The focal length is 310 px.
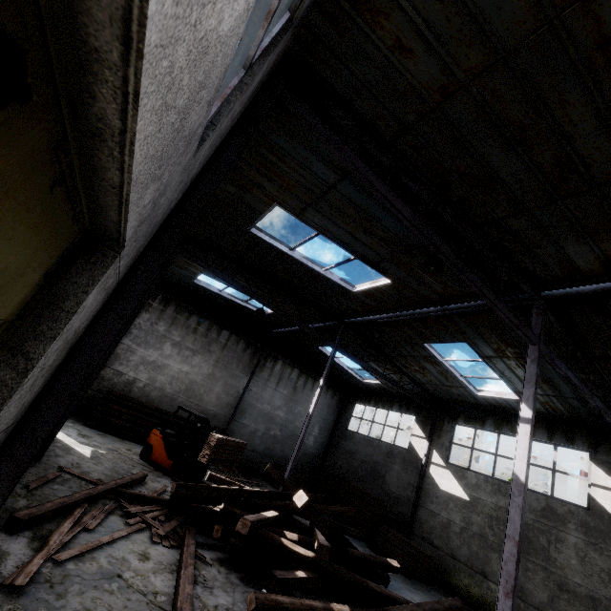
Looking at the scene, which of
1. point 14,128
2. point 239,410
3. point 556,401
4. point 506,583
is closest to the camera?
point 14,128

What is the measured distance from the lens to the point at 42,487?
277 inches

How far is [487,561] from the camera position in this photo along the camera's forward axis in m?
12.3

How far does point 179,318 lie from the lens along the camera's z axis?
18.4 metres

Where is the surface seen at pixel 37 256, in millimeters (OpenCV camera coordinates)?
(-1315, -241, 1500)

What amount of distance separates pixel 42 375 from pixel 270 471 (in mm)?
9464

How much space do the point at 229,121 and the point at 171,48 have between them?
8.87 ft

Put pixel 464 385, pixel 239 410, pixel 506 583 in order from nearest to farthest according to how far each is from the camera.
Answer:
pixel 506 583, pixel 464 385, pixel 239 410

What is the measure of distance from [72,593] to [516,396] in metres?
15.2

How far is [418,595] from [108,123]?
15328 millimetres

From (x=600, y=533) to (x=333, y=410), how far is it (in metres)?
15.2

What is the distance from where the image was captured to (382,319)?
41.0 feet

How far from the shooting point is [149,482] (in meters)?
10.2

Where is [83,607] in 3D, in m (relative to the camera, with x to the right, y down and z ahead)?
(-3.17, 4.31, 4.36)

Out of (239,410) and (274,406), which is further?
(274,406)

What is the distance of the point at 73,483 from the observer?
25.8 feet

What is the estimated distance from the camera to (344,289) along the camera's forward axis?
11445 millimetres

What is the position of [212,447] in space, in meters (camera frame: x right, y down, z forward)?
(-3.40, 5.18, 11.16)

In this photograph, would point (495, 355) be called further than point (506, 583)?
Yes

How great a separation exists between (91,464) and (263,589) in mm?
6548

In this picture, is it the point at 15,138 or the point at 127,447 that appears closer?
the point at 15,138

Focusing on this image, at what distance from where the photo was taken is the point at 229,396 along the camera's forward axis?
19359 millimetres

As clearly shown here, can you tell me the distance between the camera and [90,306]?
2270 mm
